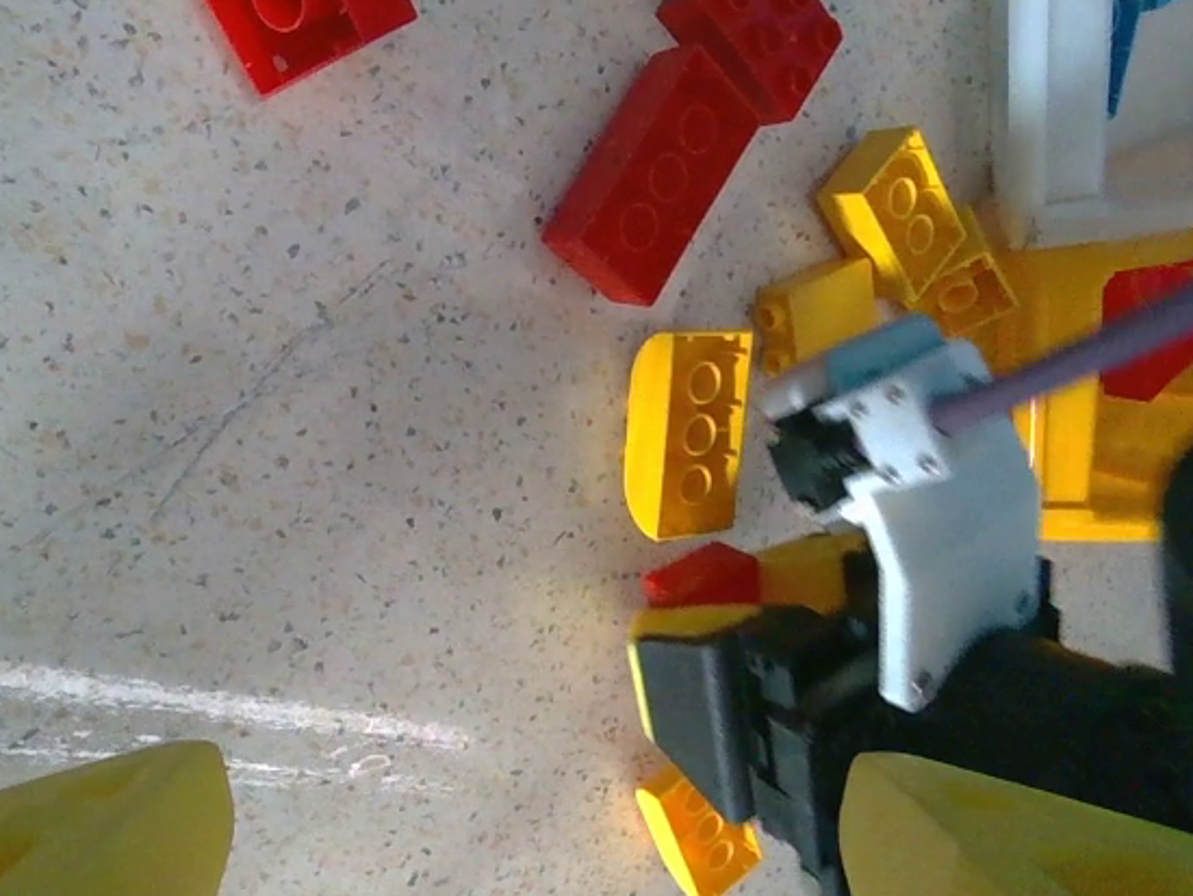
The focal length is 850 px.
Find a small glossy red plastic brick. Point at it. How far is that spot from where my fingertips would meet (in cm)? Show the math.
Where the fingertips would meet: at (534, 793), depth ≈ 9.3 cm
Small glossy red plastic brick: at (712, 571), depth ≈ 26.9 cm
Forward = object depth − fingertip depth = 26.9 − 9.3 = 17.6 cm
Right of the fingertips ≈ 5.9 cm
Down from the fingertips ≈ -0.6 cm
Total distance = √(forward² + right² + down²) = √(17.6² + 5.9² + (-0.6)²) = 18.6 cm
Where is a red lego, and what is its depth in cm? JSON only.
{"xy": [293, 18], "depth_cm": 18.1}
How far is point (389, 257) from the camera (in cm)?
22.1
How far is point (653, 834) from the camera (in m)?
0.31
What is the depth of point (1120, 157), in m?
0.34
